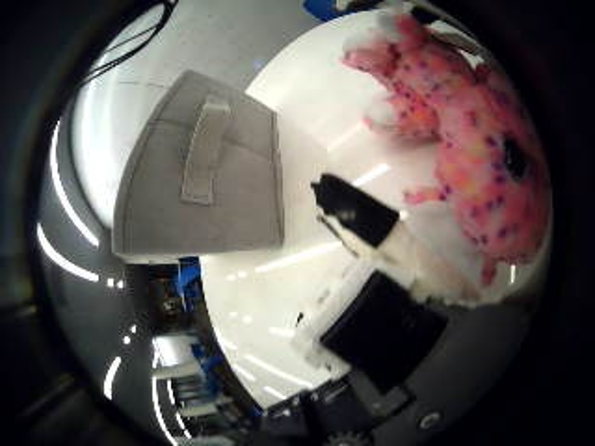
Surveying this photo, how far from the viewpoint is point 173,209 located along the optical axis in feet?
0.27

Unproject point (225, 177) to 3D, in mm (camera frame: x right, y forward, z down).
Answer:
(-65, 120, -39)

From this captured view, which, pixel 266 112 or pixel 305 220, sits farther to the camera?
pixel 266 112

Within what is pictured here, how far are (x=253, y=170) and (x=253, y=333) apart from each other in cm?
26.7

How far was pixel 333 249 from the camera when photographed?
4.74 inches

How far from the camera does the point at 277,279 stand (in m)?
0.17

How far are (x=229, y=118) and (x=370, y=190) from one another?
0.17m

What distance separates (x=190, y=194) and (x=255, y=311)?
7.88 inches

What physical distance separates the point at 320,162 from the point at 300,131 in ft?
0.21

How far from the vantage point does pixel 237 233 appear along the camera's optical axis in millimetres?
120

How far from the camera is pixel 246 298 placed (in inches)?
8.63

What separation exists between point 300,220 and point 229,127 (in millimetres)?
132

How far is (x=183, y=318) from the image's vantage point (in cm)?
409.3

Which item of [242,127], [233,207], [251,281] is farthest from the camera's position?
[251,281]

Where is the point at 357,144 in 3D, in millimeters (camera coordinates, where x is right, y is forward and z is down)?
(56, 110, -67)

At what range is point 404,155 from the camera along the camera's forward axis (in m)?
0.08

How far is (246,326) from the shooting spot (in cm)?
21.7

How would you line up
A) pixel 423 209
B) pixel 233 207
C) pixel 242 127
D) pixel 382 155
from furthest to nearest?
1. pixel 242 127
2. pixel 233 207
3. pixel 382 155
4. pixel 423 209

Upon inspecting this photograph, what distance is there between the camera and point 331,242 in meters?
0.12

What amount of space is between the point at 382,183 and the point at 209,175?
0.14 meters

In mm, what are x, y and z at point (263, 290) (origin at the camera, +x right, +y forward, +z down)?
(-47, 187, 104)

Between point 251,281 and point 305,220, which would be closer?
point 305,220

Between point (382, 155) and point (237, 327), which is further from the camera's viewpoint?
point (237, 327)
